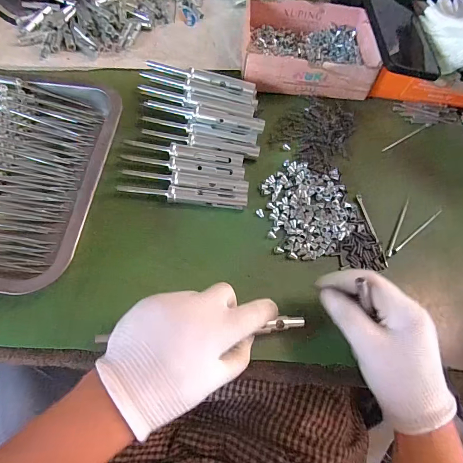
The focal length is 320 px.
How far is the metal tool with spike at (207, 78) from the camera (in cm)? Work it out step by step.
Edges: (147, 61), (256, 90)
Real size ≈ 14.7 cm
Size in the image = sqrt((256 - 147)^2 + (90 - 61)^2) = 113 px
Depth = focal length * real size / size in the image = 320 * 14.7 / 113 = 41.6 cm
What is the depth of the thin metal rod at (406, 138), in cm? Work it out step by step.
Edges: (381, 152), (429, 124)
Real size ≈ 7.4 cm
Size in the image = sqrt((429 - 381)^2 + (152 - 124)^2) = 56 px
Depth = focal length * real size / size in the image = 320 * 7.4 / 56 = 42.3 cm
